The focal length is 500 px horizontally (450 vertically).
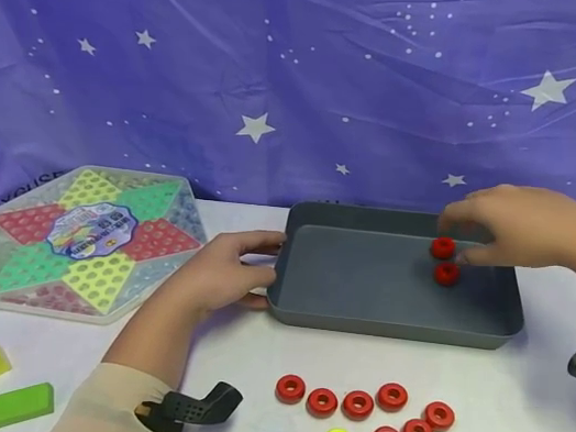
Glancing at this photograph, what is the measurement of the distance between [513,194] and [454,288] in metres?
0.17

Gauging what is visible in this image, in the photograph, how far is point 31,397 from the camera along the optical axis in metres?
0.47

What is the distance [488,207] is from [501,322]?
17.3cm

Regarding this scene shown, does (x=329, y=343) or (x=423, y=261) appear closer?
(x=329, y=343)

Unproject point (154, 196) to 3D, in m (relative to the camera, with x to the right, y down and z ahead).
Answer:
(-0.183, -0.029, 0.709)

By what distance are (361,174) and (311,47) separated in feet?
0.63

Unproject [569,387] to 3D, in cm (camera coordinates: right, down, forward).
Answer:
(28.1, 19.0, 47.6)

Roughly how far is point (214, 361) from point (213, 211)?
0.860ft

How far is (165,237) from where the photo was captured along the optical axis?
62.6 cm

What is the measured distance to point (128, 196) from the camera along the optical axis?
27.75 inches

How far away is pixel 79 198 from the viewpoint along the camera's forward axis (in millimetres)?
684

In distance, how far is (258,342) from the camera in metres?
0.52

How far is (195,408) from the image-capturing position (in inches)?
15.97

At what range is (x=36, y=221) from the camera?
2.123ft

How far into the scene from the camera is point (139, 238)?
628mm

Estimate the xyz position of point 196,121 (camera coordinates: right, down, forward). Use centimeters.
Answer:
(-10.6, -12.2, 60.3)

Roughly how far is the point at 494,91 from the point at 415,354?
0.992 feet

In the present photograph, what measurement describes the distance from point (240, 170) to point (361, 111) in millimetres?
191

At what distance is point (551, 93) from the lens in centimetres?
48.0
